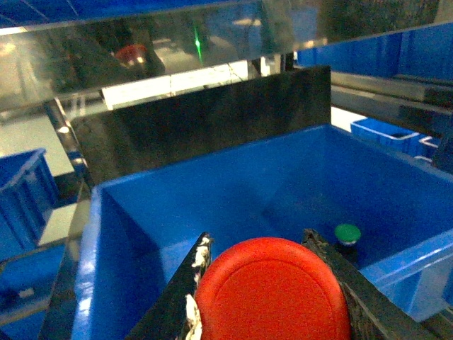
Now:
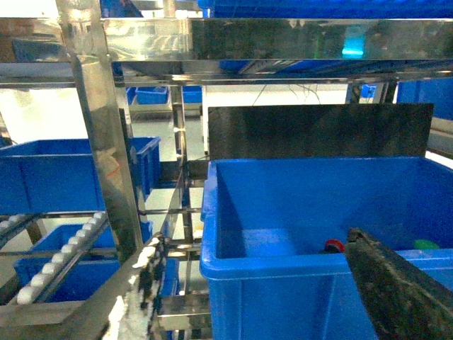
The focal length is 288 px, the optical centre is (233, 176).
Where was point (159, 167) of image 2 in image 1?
[54, 183]
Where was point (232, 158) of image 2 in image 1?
[121, 176]
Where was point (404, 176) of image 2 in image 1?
[315, 148]
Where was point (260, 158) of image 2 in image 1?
[157, 166]
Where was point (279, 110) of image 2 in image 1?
[164, 106]
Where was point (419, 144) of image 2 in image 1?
[323, 110]
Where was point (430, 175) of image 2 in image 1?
[339, 143]
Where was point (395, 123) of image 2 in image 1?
[296, 94]
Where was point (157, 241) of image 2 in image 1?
on the gripper
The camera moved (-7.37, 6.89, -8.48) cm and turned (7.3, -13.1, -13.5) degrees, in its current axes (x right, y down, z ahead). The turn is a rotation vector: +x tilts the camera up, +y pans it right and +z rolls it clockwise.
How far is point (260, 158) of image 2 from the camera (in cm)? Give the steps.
In image 1: (157, 166)
Lens distortion: small
Without the rotation = (157, 166) rotated by (-7.3, 13.1, 13.5) degrees = (224, 193)
Parallax in x = 224 - 260 = -36 px
Pixels from centre = 224 - 233 = -9 px
Depth = (focal length · move right - pixels from centre · move ahead) / parallax = (288 · (-7.37) - (-9) · (-8.48)) / (-36) = (-2122.56 - 76.32) / (-36) = -2198.88 / (-36) = 61.1 cm
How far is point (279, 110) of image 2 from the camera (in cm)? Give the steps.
In image 1: (164, 106)
Lens distortion: small
Without the rotation = (164, 106) rotated by (-7.3, 13.1, 13.5) degrees = (245, 139)
Parallax in x = 245 - 279 = -34 px
Pixels from centre = 245 - 233 = 12 px
Depth = (focal length · move right - pixels from centre · move ahead) / parallax = (288 · (-7.37) - 12 · (-8.48)) / (-34) = (-2122.56 - (-101.76)) / (-34) = -2020.8 / (-34) = 59.4 cm
